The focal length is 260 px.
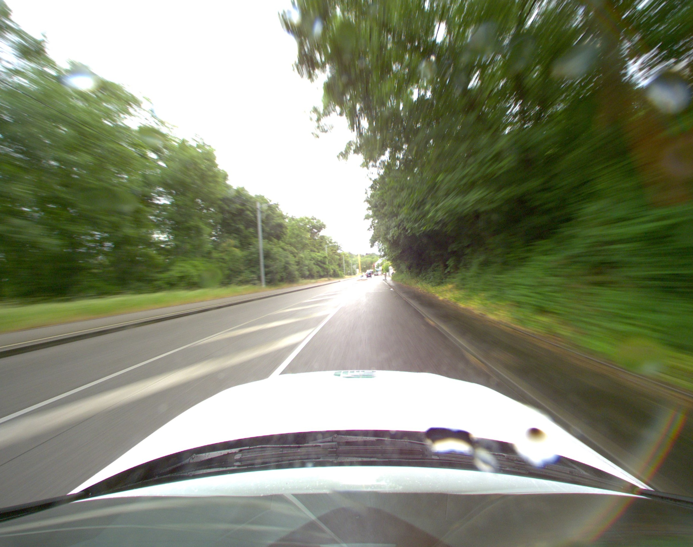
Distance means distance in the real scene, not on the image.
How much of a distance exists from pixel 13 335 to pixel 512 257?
47.4 ft

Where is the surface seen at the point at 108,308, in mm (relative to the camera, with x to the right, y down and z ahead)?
(-9880, 1476, 10561)

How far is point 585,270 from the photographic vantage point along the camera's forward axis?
543cm

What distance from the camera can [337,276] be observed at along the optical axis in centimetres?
7572

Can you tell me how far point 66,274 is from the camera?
52.1ft

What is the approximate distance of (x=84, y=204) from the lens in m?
13.3

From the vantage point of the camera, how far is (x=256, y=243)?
29.4 m

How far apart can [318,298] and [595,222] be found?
13.8 m

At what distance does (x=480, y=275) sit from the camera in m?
11.0

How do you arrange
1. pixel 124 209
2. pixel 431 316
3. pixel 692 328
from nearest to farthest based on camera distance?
pixel 692 328 < pixel 431 316 < pixel 124 209

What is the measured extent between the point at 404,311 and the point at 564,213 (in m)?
5.69

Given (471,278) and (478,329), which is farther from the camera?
(471,278)

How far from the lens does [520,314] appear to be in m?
5.83

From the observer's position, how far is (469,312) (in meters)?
8.40

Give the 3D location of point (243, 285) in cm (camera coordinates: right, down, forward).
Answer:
(-1052, 135, 2522)

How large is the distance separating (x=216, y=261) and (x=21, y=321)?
1527 centimetres

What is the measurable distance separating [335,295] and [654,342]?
50.8ft

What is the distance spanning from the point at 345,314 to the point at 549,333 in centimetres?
622

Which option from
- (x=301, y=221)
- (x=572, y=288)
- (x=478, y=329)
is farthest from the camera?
(x=301, y=221)

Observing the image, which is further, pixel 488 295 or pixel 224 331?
pixel 488 295

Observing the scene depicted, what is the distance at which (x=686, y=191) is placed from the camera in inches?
154

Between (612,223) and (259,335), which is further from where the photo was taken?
(259,335)

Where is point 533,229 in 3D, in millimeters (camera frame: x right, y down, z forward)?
(5353, -1224, 7627)
